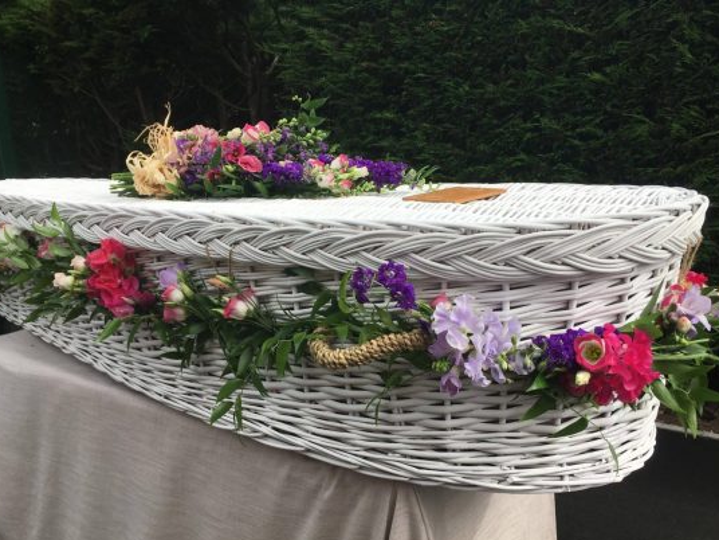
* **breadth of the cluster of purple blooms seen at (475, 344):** 102 millimetres.
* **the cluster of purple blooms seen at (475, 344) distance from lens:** 1015 millimetres.
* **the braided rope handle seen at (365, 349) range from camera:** 1058 millimetres.
